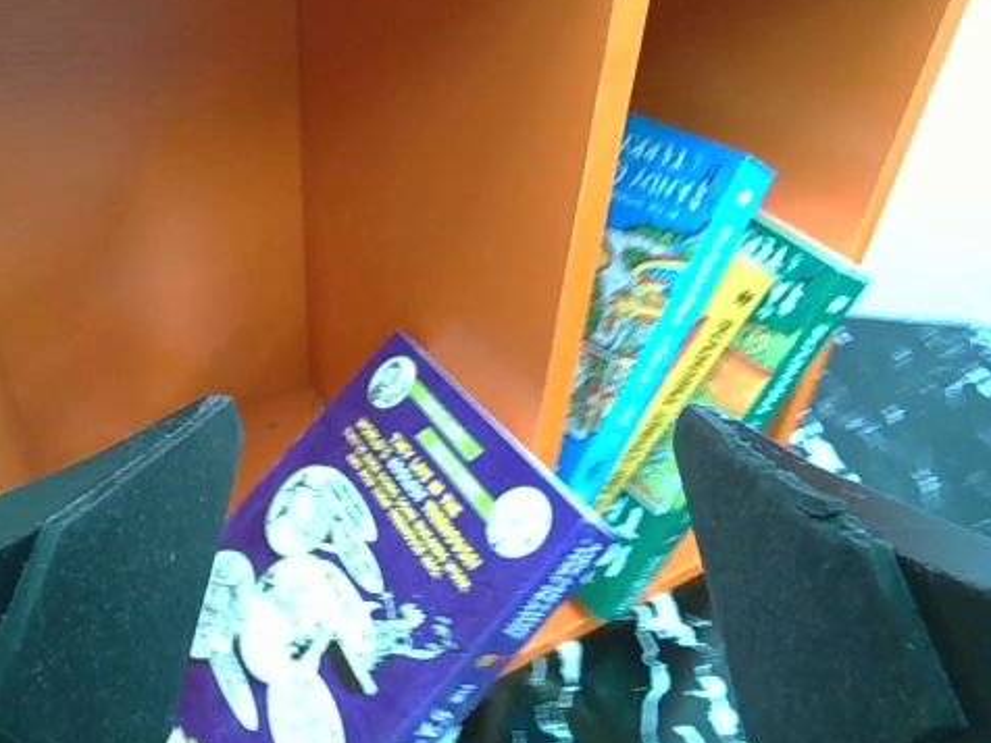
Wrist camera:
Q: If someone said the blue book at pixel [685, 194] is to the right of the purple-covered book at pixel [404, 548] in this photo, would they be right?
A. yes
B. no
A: A. yes
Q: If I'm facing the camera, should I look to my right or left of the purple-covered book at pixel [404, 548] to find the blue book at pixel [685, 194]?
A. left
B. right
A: A. left
